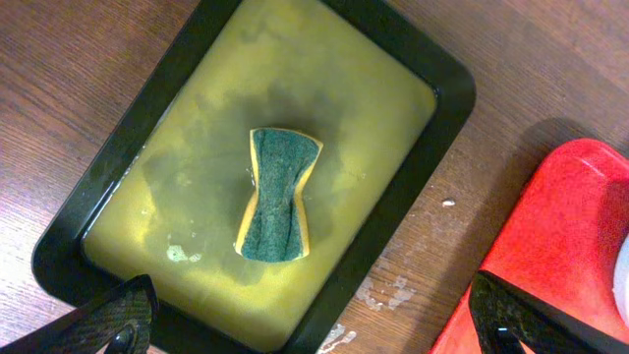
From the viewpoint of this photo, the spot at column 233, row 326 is 24.7 cm away.
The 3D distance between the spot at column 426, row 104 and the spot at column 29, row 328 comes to 34.1 cm.
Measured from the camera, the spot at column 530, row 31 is 27.5 cm away.
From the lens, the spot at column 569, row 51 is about 28.2 cm away.
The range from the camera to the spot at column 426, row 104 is 26.0 cm.
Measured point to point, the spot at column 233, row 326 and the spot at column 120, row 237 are 10.8 cm apart.
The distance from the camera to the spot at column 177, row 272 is 23.7 cm.
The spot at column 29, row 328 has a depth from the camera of 22.7 cm.
